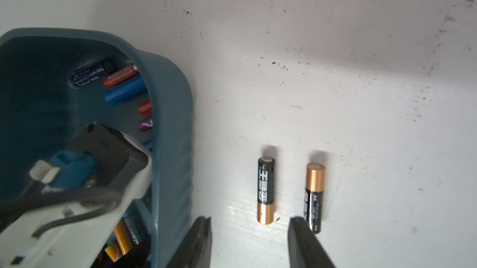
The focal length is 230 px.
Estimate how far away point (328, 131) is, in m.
0.173
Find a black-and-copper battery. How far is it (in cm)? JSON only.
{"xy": [265, 162], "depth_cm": 17.7}
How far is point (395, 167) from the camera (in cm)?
16.3
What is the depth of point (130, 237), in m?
0.229
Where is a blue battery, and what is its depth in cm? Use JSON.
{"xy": [132, 88], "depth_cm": 20.1}
